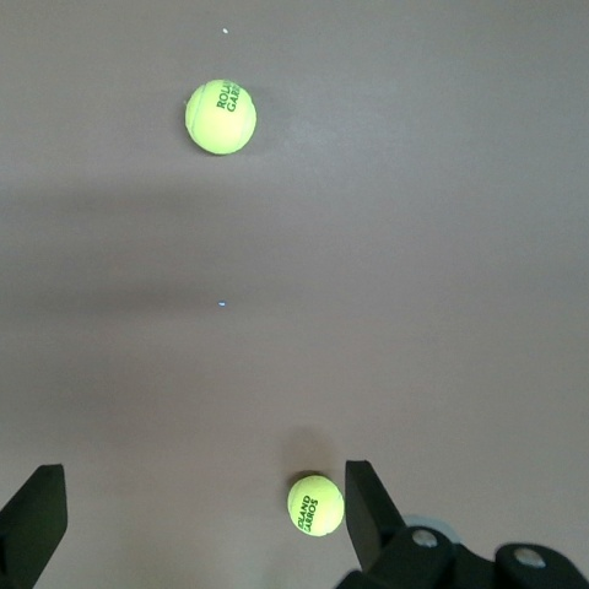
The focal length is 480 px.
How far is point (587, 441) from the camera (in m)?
0.606
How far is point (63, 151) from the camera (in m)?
0.495
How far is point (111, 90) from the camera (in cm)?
48.1
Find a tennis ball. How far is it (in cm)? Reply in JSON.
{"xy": [219, 111], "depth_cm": 43.1}
